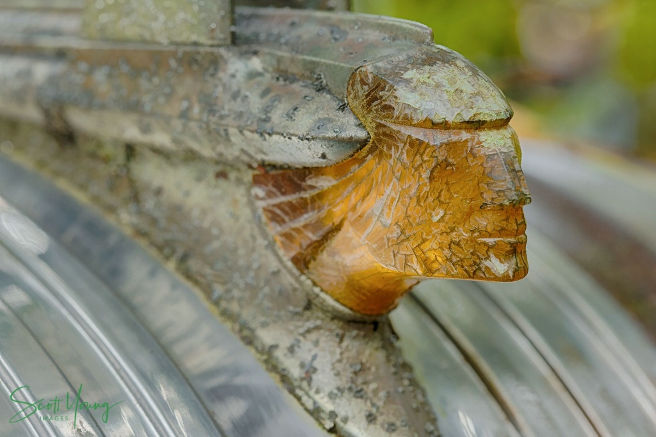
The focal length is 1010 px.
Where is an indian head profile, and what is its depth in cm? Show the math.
Position in the image: (409, 188)
Opposite edges: (310, 278), (505, 99)
Size in pixels = √((505 − 310)² + (278 − 99)²) = 265 px
Real size ≈ 5.5 cm
Distance = focal length × real size ÷ size in pixels = 1010 × 5.5 ÷ 265 = 21.0 cm
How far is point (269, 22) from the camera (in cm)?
24.1
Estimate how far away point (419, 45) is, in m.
0.217
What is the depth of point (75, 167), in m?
0.270
